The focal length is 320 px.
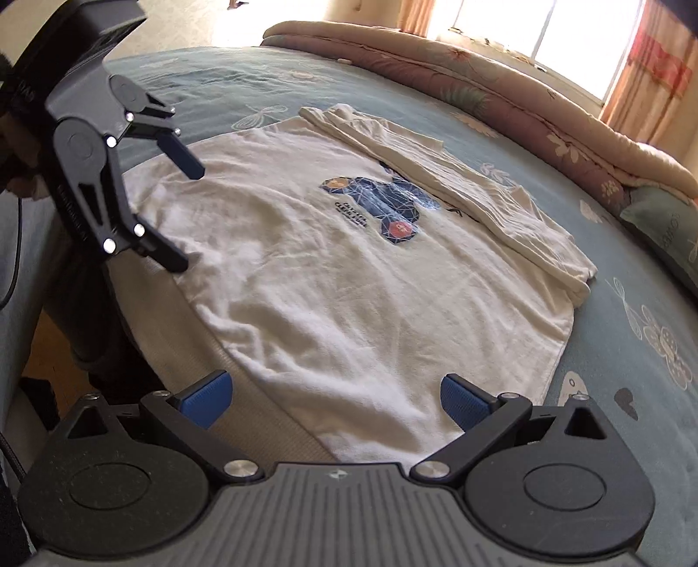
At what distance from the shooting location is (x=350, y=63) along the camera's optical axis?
3.244ft

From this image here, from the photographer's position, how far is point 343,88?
645 millimetres

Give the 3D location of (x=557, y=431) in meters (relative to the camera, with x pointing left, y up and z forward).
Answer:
(-0.054, -0.032, 0.062)

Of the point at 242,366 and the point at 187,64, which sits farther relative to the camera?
the point at 187,64

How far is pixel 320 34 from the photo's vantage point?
3.447 feet

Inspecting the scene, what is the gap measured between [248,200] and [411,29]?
269.2cm

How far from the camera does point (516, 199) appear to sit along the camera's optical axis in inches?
16.26

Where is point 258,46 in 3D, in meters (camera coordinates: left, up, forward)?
(0.366, 1.176, 1.136)

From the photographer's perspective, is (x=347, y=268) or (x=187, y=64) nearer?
(x=347, y=268)

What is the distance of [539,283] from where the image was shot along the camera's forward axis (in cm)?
27.7

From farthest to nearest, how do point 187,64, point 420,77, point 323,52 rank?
point 323,52 > point 420,77 > point 187,64

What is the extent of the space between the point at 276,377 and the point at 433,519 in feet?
0.411

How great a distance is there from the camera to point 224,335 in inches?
6.75

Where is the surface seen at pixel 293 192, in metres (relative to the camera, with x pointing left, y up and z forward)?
(0.039, 0.096, 0.280)

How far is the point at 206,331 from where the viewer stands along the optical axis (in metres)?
0.171

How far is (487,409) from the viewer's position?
91 millimetres

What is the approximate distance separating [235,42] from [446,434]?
7.224ft

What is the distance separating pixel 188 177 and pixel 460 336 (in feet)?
0.844

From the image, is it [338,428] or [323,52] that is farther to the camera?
[323,52]

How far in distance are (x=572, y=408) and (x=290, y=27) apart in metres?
1.698

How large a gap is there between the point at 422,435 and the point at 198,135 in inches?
15.46

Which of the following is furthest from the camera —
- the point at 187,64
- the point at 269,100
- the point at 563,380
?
the point at 187,64

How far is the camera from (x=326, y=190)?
290mm
